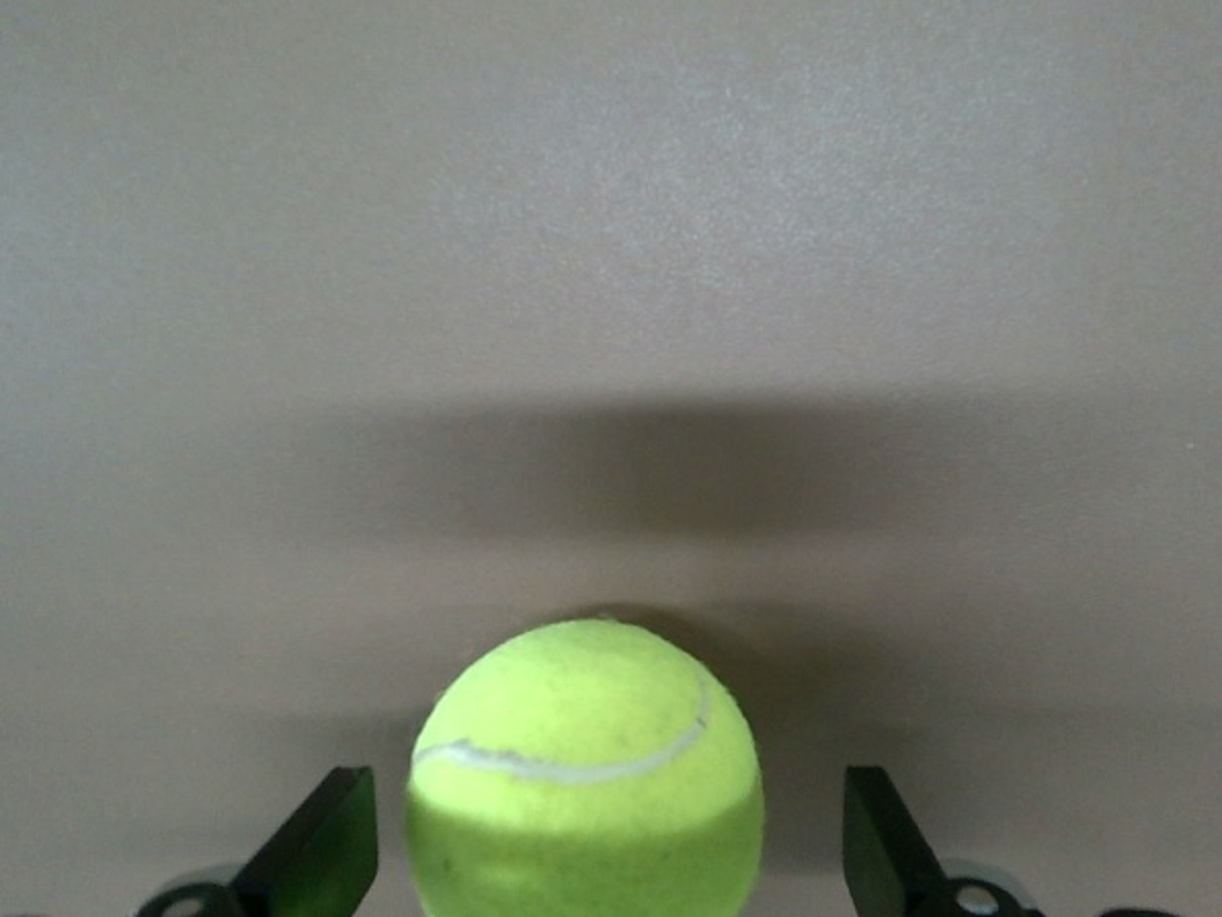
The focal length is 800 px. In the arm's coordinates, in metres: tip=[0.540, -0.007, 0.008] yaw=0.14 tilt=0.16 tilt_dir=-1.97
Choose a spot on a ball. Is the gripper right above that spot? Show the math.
Ball: pixel (587, 792)
Spot straight below the gripper: (612, 781)
Error right in the image ≈ 0.001 m
Error up in the image ≈ 0.020 m
Image right, in the arm's axes = (cos(yaw), sin(yaw)) = (cos(0.14), sin(0.14)) = (0.990, 0.140)
Image up, in the arm's axes = (-sin(yaw), cos(yaw)) = (-0.140, 0.990)
Move = error right × image right + error up × image up = 0.001 × (0.990, 0.140) + 0.020 × (-0.140, 0.990) = (-0.002, 0.020) m
Goal = tip + move = (0.540, -0.007) + (-0.002, 0.020) = (0.538, 0.013) m
Length of the move = √((-0.002)² + 0.020²) = 0.02010 m
Lined up (within 0.02 m)? 0.02010 ≥ 0.02, so no
